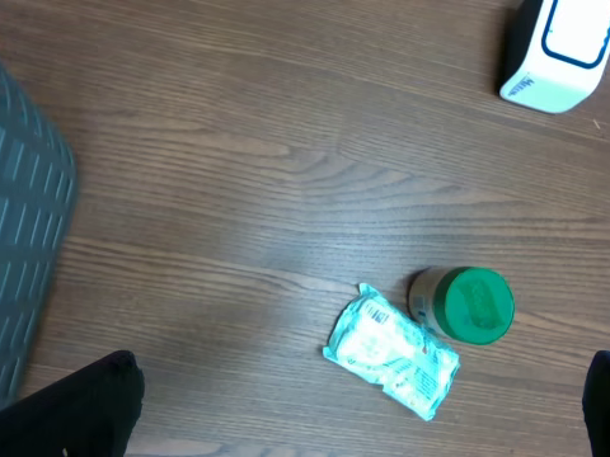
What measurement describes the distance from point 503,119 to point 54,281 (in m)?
0.478

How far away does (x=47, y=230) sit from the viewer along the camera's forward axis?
1.049 ft

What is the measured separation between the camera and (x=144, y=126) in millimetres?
402

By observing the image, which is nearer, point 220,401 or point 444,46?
point 220,401

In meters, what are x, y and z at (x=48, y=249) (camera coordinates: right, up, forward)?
(-0.197, -0.016, 0.337)

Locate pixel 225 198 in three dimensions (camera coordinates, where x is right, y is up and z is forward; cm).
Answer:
(-7.4, 2.8, 40.3)

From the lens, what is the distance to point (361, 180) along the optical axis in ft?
1.379

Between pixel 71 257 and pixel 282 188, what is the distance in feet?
0.644

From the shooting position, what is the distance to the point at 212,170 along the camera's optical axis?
15.92 inches

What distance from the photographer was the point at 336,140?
1.384 feet

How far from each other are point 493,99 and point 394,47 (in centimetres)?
12.7

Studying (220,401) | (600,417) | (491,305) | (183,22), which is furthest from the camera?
(183,22)

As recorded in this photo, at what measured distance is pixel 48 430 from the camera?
7.0 centimetres

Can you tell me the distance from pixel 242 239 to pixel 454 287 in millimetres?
199

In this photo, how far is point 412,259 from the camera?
0.418 m

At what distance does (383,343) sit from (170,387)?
195mm

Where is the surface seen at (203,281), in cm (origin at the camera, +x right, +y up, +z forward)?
(-9.2, -4.9, 39.3)

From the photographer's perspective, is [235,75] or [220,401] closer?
[220,401]

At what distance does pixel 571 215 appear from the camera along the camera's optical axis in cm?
44.5

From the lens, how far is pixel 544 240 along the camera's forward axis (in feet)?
1.436

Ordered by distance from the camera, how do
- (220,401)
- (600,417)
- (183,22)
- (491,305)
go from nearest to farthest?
1. (600,417)
2. (491,305)
3. (220,401)
4. (183,22)

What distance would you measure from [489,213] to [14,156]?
410 mm

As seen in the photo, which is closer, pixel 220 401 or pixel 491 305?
pixel 491 305
